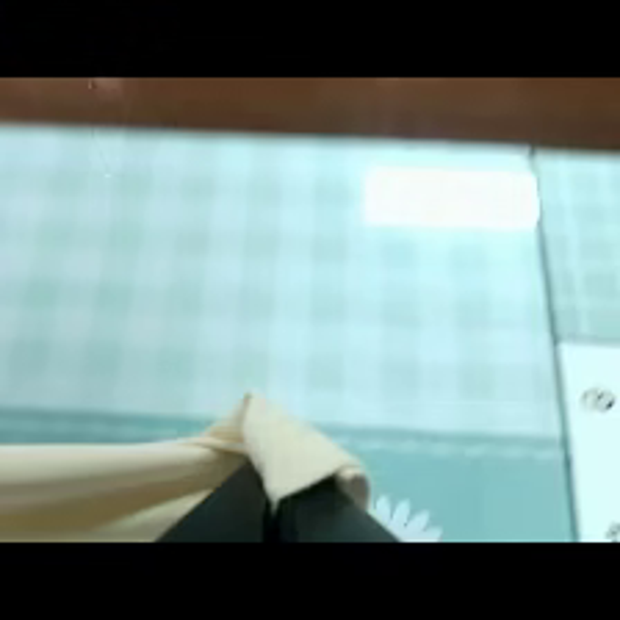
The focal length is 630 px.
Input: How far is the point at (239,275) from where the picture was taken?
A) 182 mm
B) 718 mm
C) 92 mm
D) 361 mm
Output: B)
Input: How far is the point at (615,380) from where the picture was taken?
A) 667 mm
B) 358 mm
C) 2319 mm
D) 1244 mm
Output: A)
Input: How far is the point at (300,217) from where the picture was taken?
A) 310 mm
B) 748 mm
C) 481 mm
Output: B)
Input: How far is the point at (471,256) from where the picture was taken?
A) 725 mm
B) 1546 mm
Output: A)
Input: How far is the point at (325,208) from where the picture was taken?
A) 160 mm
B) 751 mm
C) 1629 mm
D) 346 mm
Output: B)
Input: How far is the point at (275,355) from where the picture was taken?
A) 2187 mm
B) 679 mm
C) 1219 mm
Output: B)
